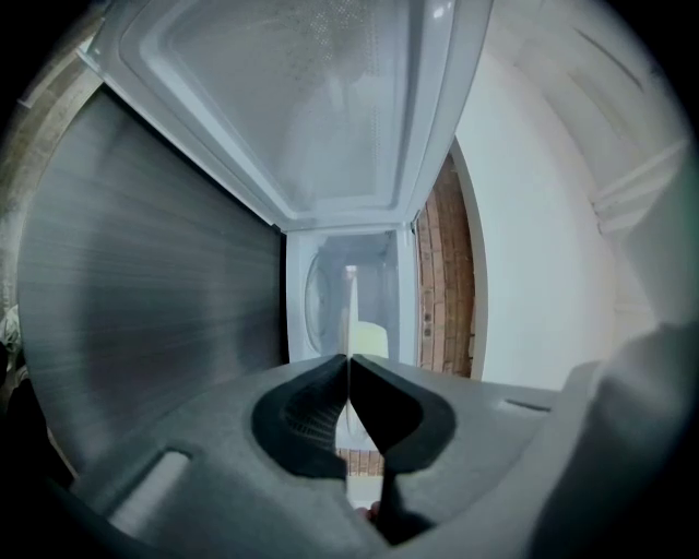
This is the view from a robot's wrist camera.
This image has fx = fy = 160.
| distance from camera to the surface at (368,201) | 0.22 m |
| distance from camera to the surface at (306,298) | 0.30 m |
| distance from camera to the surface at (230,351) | 0.18 m |
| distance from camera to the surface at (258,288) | 0.25 m |
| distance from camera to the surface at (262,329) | 0.25 m |
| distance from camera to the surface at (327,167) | 0.15 m |
